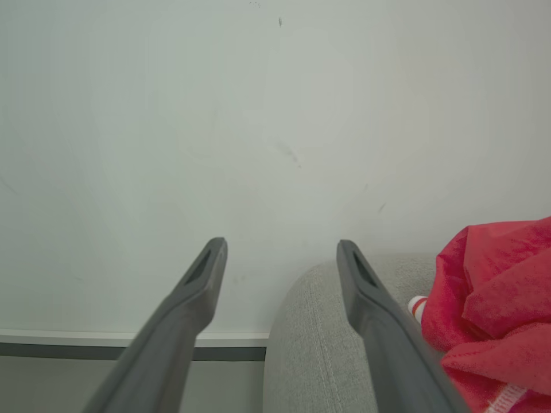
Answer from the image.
Query: Which one is farther, camera-wise: the surface at (460, 47) or the surface at (80, 396)? Answer in JSON.
Result: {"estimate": "surface at (80, 396)"}
Query: Which one is farther, camera-wise: the surface at (102, 261) or the surface at (485, 337)? Answer in JSON.
Result: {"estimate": "surface at (102, 261)"}
Query: Which one is farther, camera-wise: the surface at (443, 315) or the surface at (334, 125)? Answer in JSON.
Result: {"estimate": "surface at (334, 125)"}
Query: how far away is the surface at (334, 125) from the surface at (187, 41)
[metres] Answer in JSON.
Result: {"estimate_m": 0.216}
Query: How much is the distance from the surface at (102, 261) to the surface at (485, 337) in metres? Answer in JSON.
Result: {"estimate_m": 0.521}
Query: the depth at the surface at (187, 41) in metres? Answer in JSON.
Result: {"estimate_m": 0.362}
